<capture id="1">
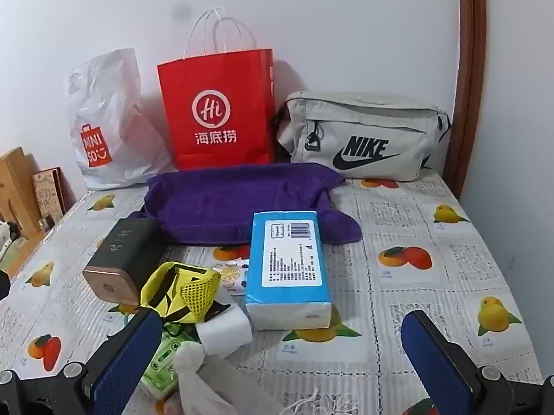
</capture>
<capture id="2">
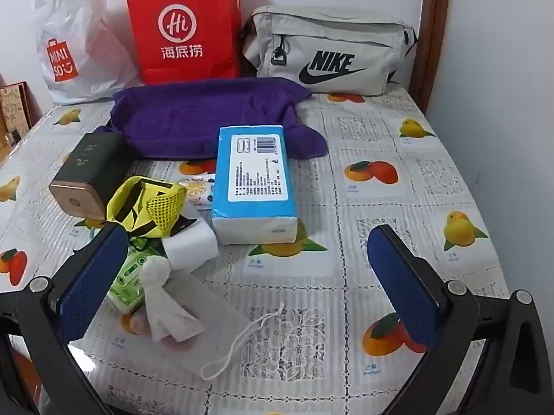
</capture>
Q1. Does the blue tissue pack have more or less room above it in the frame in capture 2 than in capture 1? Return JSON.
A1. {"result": "less"}

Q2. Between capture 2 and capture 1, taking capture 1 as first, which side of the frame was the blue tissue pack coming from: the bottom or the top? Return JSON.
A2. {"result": "the bottom"}

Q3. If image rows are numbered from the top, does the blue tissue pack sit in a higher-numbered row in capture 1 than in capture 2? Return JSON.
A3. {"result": "yes"}

